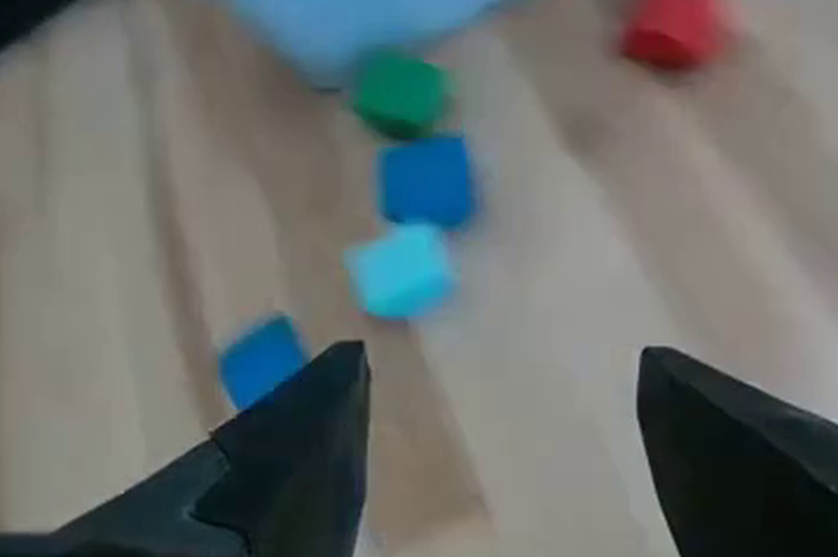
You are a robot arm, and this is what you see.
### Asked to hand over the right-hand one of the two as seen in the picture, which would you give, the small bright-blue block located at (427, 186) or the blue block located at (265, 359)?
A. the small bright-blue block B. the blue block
A. the small bright-blue block

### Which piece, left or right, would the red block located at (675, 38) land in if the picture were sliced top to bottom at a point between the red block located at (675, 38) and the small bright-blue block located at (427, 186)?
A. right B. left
A. right

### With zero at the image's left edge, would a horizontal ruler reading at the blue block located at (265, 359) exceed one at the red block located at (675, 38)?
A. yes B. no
B. no

